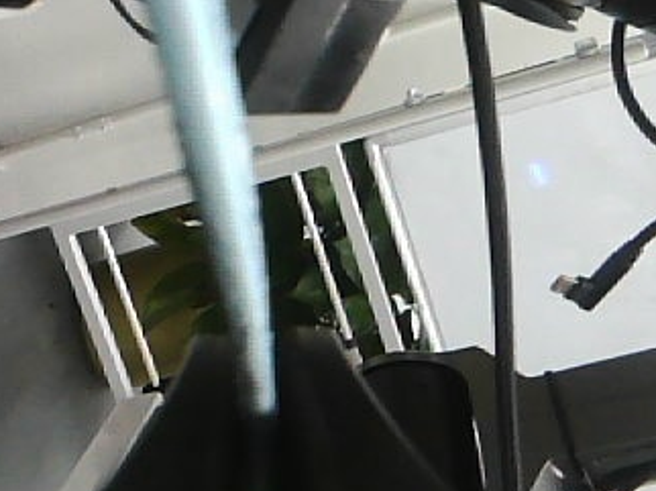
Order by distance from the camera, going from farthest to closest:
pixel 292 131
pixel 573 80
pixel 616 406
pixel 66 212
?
1. pixel 292 131
2. pixel 66 212
3. pixel 573 80
4. pixel 616 406

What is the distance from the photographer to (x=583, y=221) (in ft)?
4.017

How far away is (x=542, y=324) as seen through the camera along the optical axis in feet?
4.158

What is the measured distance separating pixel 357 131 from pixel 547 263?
28.0 centimetres

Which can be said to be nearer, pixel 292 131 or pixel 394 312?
pixel 394 312

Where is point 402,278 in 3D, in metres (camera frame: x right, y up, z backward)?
(0.095, -0.042, -1.322)

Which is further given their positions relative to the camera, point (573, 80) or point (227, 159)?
point (573, 80)

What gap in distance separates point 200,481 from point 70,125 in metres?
1.680

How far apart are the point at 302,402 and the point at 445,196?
115.3 centimetres

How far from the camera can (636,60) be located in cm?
115.6

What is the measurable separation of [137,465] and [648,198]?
1.189 m

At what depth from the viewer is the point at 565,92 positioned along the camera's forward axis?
1.181m

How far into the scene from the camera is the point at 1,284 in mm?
1920

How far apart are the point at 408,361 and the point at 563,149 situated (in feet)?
2.567

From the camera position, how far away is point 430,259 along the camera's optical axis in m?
1.266

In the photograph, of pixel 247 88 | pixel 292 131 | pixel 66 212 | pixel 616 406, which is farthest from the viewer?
pixel 292 131

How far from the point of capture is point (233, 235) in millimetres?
91

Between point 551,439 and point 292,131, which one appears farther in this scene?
point 292,131

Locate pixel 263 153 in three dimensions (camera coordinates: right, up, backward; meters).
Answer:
(-0.081, 0.114, -1.250)

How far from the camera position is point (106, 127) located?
1.675 m

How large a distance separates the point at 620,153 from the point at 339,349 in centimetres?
114.2

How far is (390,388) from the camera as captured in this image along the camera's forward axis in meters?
0.474

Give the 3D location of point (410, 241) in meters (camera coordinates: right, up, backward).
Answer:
(0.102, 0.005, -1.267)
